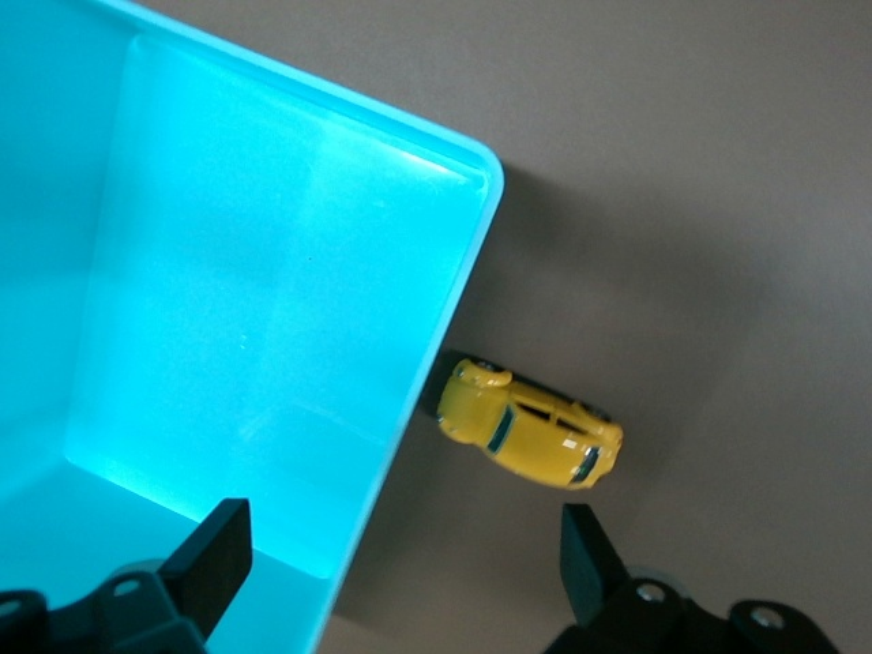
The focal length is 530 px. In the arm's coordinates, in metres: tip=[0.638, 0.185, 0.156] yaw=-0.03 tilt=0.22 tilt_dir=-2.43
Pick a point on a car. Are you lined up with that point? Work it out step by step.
Car: at (559, 442)
Where the gripper would land: (462, 384)
Offset right in the picture ~ 0.055 m
Offset up in the picture ~ -0.025 m
Picture right, in the arm's axes = (cos(yaw), sin(yaw)) = (cos(-0.03), sin(-0.03)) = (1.000, -0.030)
Picture up, in the arm's axes = (-sin(yaw), cos(yaw)) = (0.030, 1.000)
Move = offset right * picture right + offset up * picture up = 0.055 * (1.000, -0.030) + (-0.025) * (0.030, 1.000) = (0.054, -0.027) m
Target = tip + move = (0.638, 0.185) + (0.054, -0.027) = (0.692, 0.158) m
Length of the move = sqrt(0.054**2 + (-0.027)**2) = 0.060 m
Lined up (within 0.02 m)? 0.060 >= 0.02, so no
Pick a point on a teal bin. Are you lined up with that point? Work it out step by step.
Teal bin: at (240, 241)
Where the gripper would land: (462, 384)
Offset right in the picture ~ -0.135 m
Offset up in the picture ~ 0.080 m
Picture right, in the arm's axes = (cos(yaw), sin(yaw)) = (cos(-0.03), sin(-0.03)) = (1.000, -0.030)
Picture up, in the arm's axes = (-sin(yaw), cos(yaw)) = (0.030, 1.000)
Move = offset right * picture right + offset up * picture up = -0.135 * (1.000, -0.030) + 0.080 * (0.030, 1.000) = (-0.133, 0.084) m
Target = tip + move = (0.638, 0.185) + (-0.133, 0.084) = (0.505, 0.269) m
Length of the move = sqrt((-0.133)**2 + 0.084**2) = 0.157 m
Lined up (within 0.02 m)? 0.157 >= 0.02, so no
